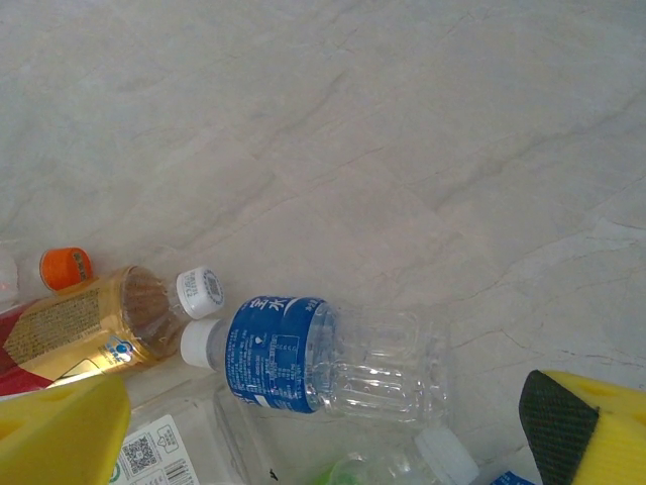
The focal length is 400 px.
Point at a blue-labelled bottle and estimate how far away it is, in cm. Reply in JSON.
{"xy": [295, 354], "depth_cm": 20.3}
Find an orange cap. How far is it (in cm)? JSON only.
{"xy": [66, 267], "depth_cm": 27.7}
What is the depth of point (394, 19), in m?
0.305
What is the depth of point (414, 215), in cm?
27.0
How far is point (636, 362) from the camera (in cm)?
22.8
